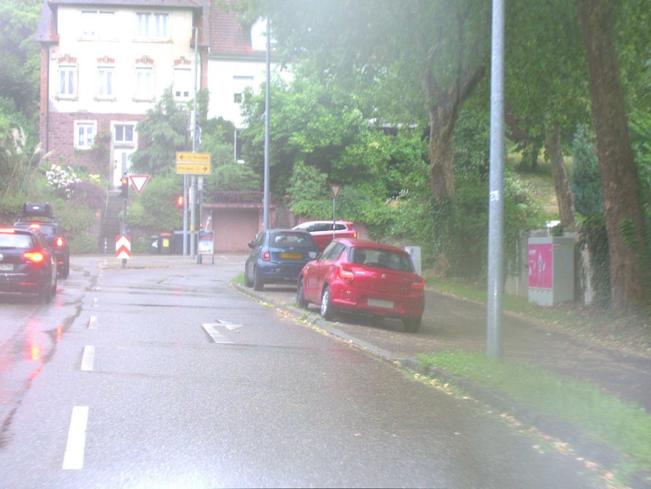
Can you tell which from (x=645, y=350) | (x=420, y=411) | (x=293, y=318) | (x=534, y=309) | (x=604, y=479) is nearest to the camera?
(x=604, y=479)

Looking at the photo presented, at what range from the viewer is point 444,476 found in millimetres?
8844

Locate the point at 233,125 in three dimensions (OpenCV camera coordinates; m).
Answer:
(-5.10, -6.53, 77.26)

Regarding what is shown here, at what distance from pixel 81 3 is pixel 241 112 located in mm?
10640

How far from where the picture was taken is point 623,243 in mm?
25069

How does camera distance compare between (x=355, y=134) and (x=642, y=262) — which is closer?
(x=642, y=262)

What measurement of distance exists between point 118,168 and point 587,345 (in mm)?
56427

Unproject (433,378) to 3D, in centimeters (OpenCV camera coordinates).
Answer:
(117, 145, 1515)

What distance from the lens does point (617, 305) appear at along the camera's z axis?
29819mm

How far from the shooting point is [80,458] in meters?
9.18

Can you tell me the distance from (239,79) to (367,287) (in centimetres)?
5571

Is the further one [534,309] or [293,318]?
[534,309]

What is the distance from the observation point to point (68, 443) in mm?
9840

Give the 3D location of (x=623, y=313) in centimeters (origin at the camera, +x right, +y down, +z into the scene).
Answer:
(537, 123, 2515)

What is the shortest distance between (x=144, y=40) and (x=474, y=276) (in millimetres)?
42435

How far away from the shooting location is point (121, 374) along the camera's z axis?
14272 millimetres

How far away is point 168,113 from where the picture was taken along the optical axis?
246 ft

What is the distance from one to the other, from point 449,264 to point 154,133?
37640 mm

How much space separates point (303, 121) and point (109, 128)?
1229 cm

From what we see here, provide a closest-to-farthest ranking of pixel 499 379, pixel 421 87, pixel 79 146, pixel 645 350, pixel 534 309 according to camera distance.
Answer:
pixel 499 379, pixel 645 350, pixel 534 309, pixel 421 87, pixel 79 146

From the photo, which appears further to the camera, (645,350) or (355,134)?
(355,134)

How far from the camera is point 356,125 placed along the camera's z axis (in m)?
72.1

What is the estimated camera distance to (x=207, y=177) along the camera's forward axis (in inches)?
2742
